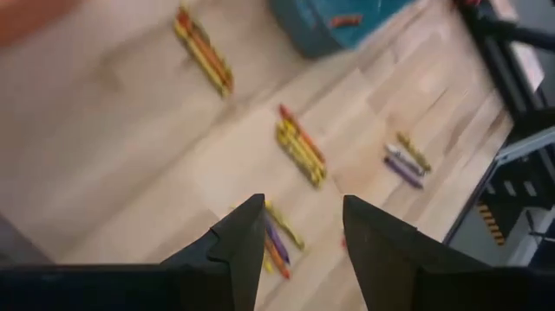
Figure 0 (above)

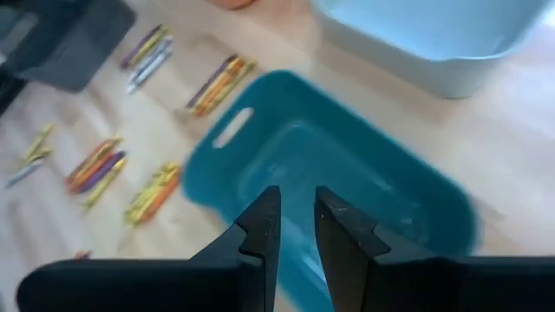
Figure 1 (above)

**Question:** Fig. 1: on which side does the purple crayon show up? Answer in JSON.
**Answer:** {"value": "left"}

